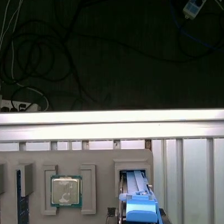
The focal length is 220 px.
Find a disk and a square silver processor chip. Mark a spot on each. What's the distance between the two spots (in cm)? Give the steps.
Disk: pixel (141, 209), depth ≈ 12.7 cm
Square silver processor chip: pixel (66, 191), depth ≈ 25.7 cm
Gap in the image plane ≈ 8.3 cm
Depth gap = 25.7 - 12.7 = 13.0 cm
Straight-line distance = √(gap in the image plane² + depth gap²) = √(8.3² + 13.0²) = 15.4 cm
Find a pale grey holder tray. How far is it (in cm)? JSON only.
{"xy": [99, 162], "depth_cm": 27.0}
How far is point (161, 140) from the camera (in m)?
0.280
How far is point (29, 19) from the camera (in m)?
1.105
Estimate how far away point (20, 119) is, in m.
0.275
